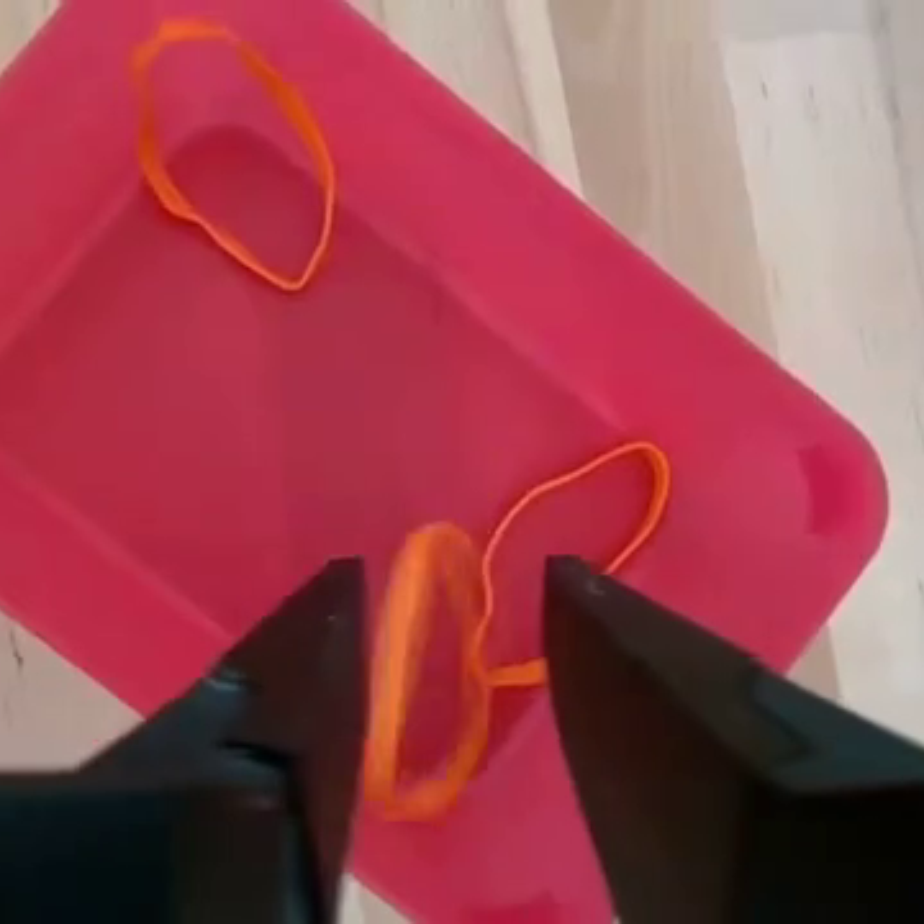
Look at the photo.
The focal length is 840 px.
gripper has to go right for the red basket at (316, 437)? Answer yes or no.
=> no
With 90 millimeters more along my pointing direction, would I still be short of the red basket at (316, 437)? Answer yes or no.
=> yes
